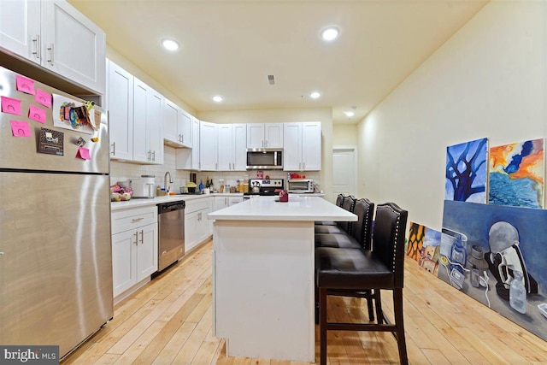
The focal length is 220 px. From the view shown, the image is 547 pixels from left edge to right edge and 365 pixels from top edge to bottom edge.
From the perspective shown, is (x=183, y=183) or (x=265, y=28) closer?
(x=265, y=28)

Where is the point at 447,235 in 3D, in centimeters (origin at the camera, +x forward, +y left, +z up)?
(249, -194, -59)

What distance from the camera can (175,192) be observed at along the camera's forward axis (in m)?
4.00

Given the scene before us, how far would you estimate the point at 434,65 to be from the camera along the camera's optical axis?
2828 millimetres

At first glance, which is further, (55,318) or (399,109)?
(399,109)

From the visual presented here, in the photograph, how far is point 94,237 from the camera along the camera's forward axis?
1545 millimetres

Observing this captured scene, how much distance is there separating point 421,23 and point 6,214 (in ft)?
11.7

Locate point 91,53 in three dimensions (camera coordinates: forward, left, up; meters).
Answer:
(1.64, 1.34, 0.95)

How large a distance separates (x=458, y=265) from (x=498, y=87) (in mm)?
1732

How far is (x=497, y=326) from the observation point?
172cm

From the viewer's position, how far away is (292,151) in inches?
180

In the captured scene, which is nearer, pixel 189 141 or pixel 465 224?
pixel 465 224

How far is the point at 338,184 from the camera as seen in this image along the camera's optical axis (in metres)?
6.53

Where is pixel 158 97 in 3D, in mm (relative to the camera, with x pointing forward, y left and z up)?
(3109, 1602, 1191)

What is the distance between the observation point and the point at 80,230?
1.45 metres

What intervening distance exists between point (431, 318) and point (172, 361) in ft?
6.48

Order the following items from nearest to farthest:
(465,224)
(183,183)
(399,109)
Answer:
(465,224), (399,109), (183,183)

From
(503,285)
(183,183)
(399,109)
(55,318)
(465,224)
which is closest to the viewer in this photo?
(55,318)

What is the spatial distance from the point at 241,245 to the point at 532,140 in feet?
7.58

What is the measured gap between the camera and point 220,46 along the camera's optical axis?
265cm

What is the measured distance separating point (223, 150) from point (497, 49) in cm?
411

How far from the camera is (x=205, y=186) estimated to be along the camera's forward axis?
4.85 m

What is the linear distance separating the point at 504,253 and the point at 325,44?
268 cm
